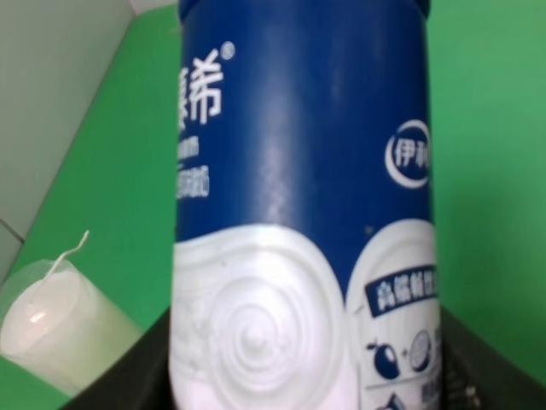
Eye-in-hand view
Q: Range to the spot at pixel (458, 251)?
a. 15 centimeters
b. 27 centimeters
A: b
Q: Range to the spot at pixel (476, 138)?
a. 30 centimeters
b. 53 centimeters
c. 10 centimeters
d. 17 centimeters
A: a
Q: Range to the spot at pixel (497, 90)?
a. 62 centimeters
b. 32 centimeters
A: b
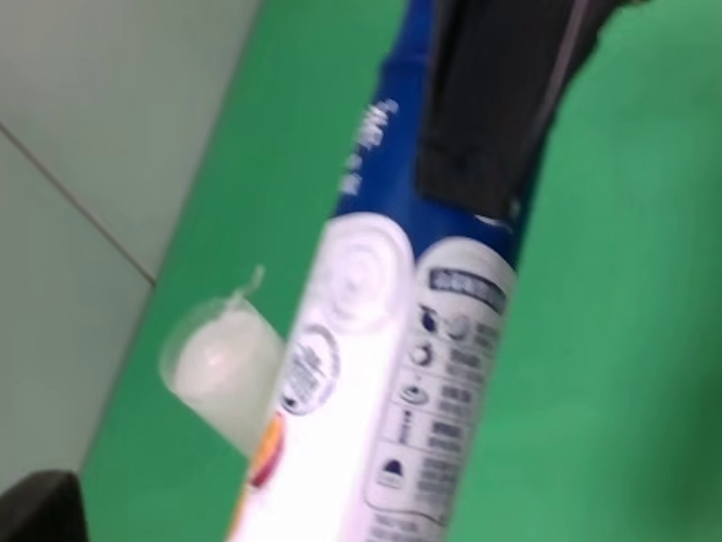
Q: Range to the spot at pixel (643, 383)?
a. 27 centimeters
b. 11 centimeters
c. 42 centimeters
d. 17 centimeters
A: c
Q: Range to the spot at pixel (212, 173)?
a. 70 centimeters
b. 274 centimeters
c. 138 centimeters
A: a
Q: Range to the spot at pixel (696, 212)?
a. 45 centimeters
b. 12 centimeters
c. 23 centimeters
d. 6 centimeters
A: a
